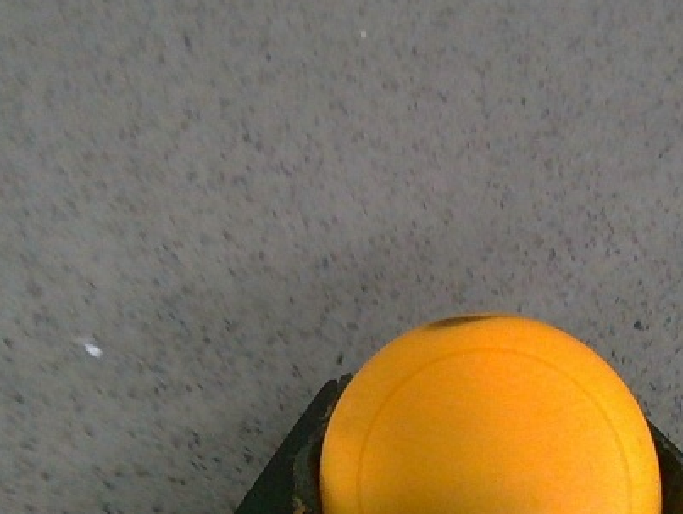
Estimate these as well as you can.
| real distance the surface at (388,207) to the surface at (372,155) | 2.2 cm |
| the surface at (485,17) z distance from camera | 27.3 cm |
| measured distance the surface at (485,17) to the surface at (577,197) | 8.9 cm |
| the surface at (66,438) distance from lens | 18.7 cm |
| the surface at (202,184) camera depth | 22.7 cm |
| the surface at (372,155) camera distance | 23.7 cm |
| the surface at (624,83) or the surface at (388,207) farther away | The surface at (624,83) |
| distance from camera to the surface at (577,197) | 23.6 cm |
